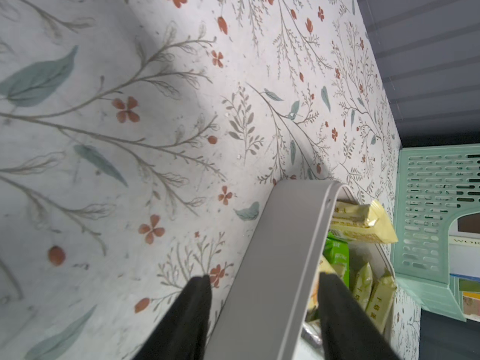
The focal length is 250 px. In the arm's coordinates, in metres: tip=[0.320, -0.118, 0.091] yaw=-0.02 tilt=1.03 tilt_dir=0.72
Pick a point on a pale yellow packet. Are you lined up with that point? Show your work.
Pale yellow packet: pixel (360, 223)
Where the gripper would land if lowered vertically: (156, 254)
Offset right in the picture ≈ 0.136 m
Offset up in the picture ≈ 0.007 m
Picture right, in the arm's axes = (cos(yaw), sin(yaw)) = (cos(-0.02), sin(-0.02)) = (1.000, -0.020)
Picture up, in the arm's axes = (-sin(yaw), cos(yaw)) = (0.020, 1.000)
Move = offset right * picture right + offset up * picture up = 0.136 * (1.000, -0.020) + 0.007 * (0.020, 1.000) = (0.136, 0.004) m
Target = tip + move = (0.320, -0.118) + (0.136, 0.004) = (0.456, -0.114) m
Distance to move = sqrt(0.136^2 + 0.004^2) = 0.136 m
Lined up (within 0.02 m)? 0.136 >= 0.02, so no
